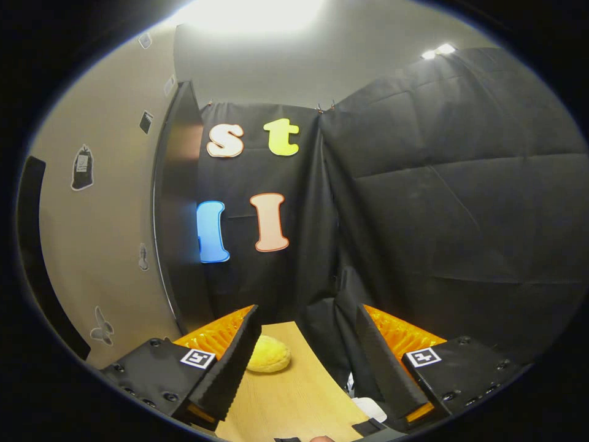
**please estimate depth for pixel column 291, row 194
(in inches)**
33.9 inches

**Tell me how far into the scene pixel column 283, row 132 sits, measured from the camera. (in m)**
0.881 meters

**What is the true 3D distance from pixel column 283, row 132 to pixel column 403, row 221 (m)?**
0.721 meters

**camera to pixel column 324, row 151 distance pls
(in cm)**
88.9 centimeters

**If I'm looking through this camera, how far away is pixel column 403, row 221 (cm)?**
51.6 centimeters

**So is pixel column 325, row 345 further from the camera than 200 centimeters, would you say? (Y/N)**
N

